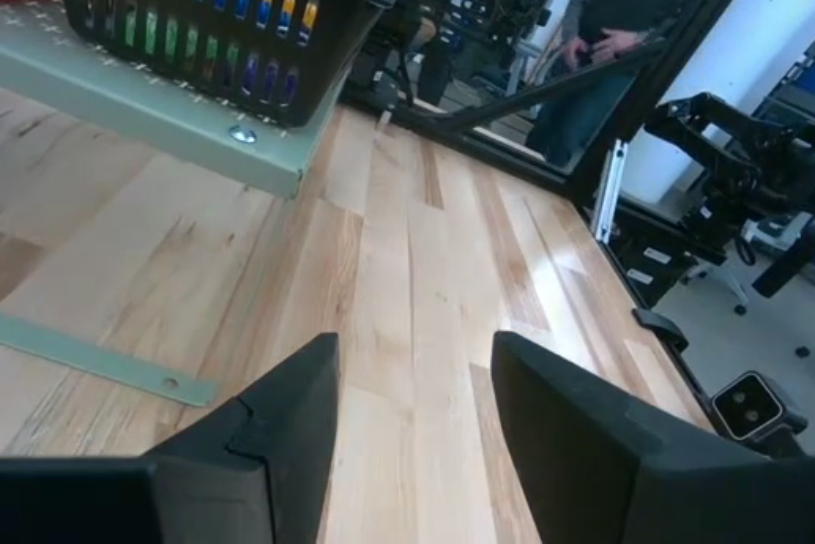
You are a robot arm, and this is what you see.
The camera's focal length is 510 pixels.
How far ahead of the fingertips is the black basket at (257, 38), measured along the gripper's pointing direction?
a: 8.6 cm
b: 26.0 cm
c: 15.0 cm
d: 45.2 cm

a: 8.6 cm

Camera view: the black basket left or right of the gripper?
a: right
b: left

b: left

